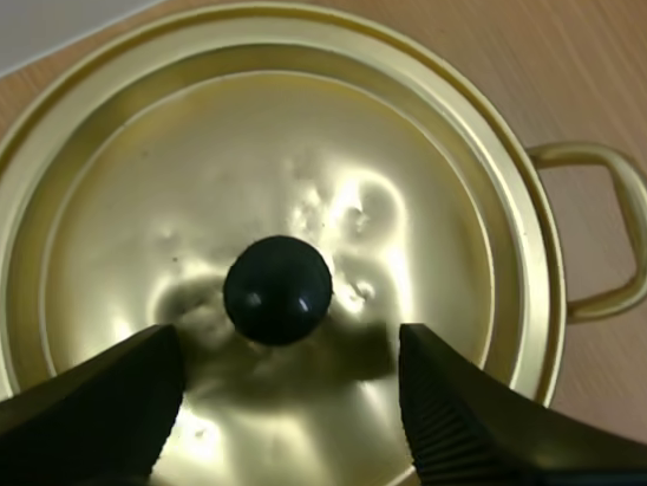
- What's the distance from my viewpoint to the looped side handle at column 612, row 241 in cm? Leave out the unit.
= 21.7
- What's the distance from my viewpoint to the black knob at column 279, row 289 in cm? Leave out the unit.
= 11.6
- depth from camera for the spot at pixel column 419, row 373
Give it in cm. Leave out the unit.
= 10.6
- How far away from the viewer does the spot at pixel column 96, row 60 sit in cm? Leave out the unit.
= 13.3
